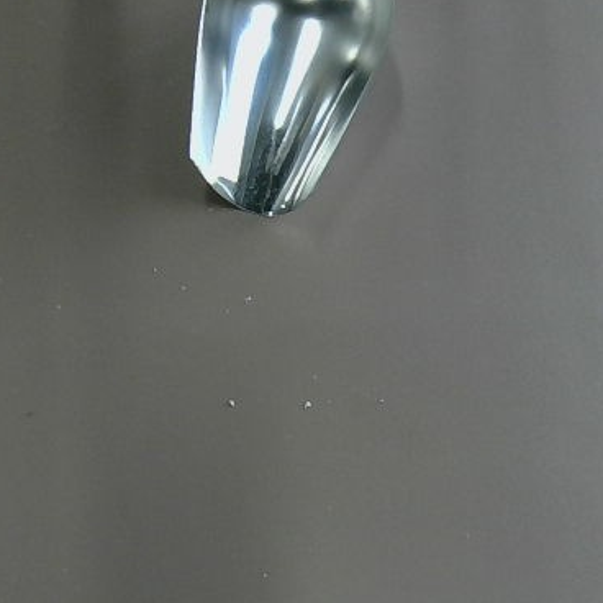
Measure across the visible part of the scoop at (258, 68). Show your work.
True size ~ 8.9 cm
Endpoints: (194, 59), (367, 85)
Size in pixels = sqrt((367 - 194)**2 + (85 - 59)**2) = 175 px
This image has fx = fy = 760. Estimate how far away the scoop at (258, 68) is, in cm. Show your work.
Depth = focal length * true size / size in pixels = 760 * 8.9 / 175 = 38.7 cm
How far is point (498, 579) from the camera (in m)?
0.372
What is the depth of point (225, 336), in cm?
39.6
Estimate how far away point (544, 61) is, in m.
0.412
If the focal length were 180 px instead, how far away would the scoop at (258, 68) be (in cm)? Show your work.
Depth = focal length * true size / size in pixels = 180 * 8.9 / 175 = 9.2 cm
